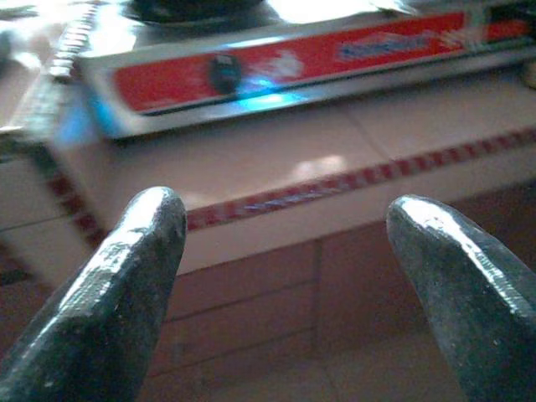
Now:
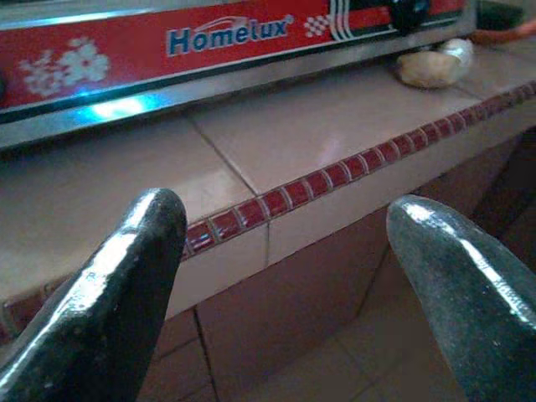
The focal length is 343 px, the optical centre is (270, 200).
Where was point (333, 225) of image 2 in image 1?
[444, 198]
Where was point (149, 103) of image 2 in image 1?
[318, 93]
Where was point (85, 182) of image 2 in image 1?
[273, 142]
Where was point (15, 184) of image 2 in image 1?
[232, 139]
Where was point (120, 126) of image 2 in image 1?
[292, 109]
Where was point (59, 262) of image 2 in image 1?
[261, 185]
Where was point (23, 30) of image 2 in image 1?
[255, 45]
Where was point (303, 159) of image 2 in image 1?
[427, 142]
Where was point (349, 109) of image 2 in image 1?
[472, 107]
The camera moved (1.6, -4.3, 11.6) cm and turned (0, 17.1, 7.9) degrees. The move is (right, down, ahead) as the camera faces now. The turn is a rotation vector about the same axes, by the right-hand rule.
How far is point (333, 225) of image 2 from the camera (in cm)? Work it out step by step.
Match in image 1: (444, 198)
Lens distortion: small
Without the rotation = (444, 198) rotated by (0, -17.1, -7.9) degrees = (328, 183)
Parallax in y = 183 − 225 = -42 px
Pixels from centre = 183 − 200 = -17 px
Depth = (focal length × move down − pixels from centre × move ahead) / parallax = (343 × (-4.3) − (-17) × 11.6) / (-42) = (-1474.9 − (-197.2)) / (-42) = -1277.7 / (-42) = 30.4 cm
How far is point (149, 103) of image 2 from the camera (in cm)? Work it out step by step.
Match in image 1: (318, 93)
Lens distortion: small
Without the rotation = (318, 93) rotated by (0, -17.1, -7.9) degrees = (200, 93)
Parallax in x = 200 − 149 = 51 px
Pixels from centre = 200 − 270 = -70 px
Depth = (focal length × move right − pixels from centre × move ahead) / parallax = (343 × 1.6 − (-70) × 11.6) / 51 = (548.8 − (-812)) / 51 = 1360.8 / 51 = 26.7 cm
